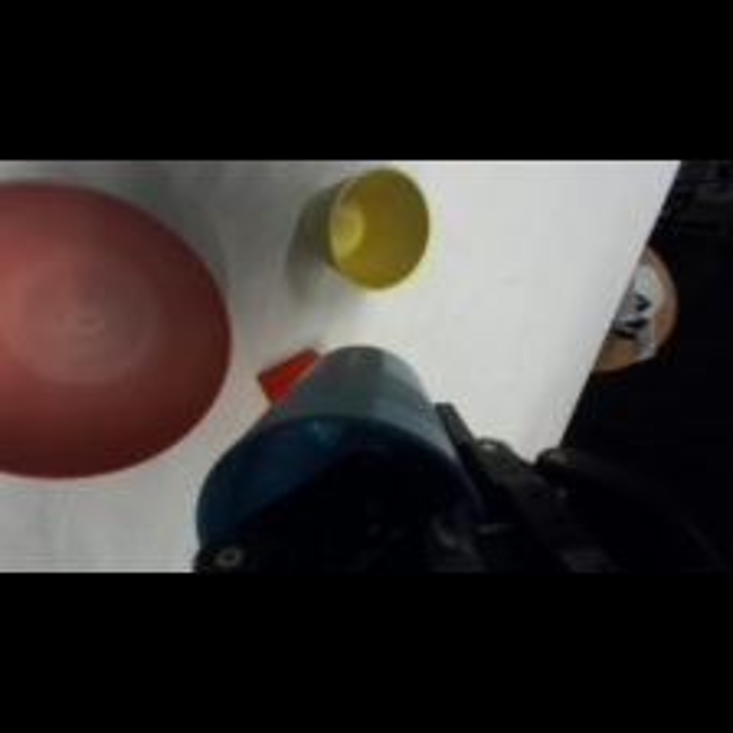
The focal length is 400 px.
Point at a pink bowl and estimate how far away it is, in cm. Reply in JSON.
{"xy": [116, 338], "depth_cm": 28.0}
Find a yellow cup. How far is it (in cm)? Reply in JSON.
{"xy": [371, 227], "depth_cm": 33.4}
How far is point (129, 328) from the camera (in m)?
0.282
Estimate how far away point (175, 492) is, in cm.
34.4
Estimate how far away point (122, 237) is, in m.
0.249
